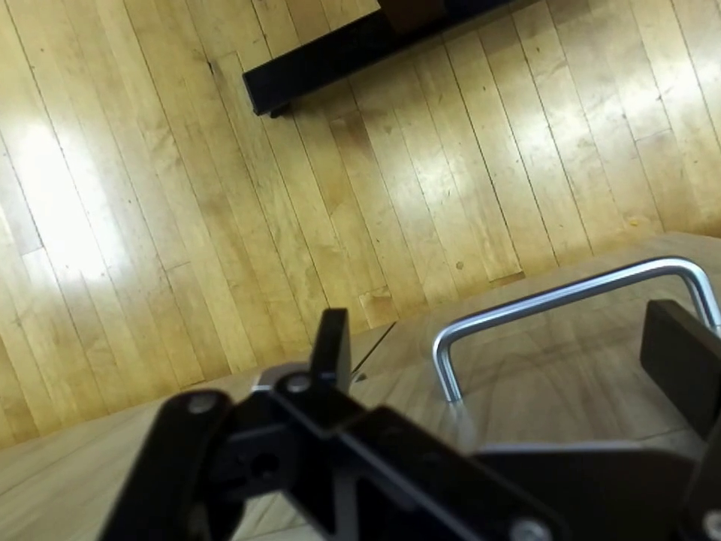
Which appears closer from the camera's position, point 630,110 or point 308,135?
point 630,110

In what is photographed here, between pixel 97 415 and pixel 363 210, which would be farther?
pixel 97 415

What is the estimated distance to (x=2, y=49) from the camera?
110.6 cm

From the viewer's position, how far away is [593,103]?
0.868 meters

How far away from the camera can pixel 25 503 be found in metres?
0.573

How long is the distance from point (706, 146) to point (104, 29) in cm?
106.8

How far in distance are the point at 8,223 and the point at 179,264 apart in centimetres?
38.1

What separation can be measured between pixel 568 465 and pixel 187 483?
0.207 feet

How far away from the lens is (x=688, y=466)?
0.291 ft

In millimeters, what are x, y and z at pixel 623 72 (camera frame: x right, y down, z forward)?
(418, -315, 853)

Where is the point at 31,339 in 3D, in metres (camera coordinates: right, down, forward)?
(-0.667, 0.140, 1.162)

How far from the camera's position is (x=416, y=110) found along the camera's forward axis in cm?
93.2

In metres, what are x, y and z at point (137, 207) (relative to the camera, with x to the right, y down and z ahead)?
(-0.422, -0.119, 1.073)

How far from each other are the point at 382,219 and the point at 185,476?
0.881 meters

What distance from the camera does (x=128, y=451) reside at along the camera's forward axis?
64.1cm

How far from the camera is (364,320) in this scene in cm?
98.2

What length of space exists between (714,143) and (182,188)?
0.910 m

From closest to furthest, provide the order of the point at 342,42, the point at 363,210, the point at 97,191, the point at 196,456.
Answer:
the point at 196,456 < the point at 342,42 < the point at 363,210 < the point at 97,191

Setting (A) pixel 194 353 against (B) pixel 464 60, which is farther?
(A) pixel 194 353

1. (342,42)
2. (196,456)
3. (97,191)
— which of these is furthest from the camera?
(97,191)

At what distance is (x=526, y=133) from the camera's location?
35.24 inches

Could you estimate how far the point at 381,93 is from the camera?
3.095ft

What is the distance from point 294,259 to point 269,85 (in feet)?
0.985
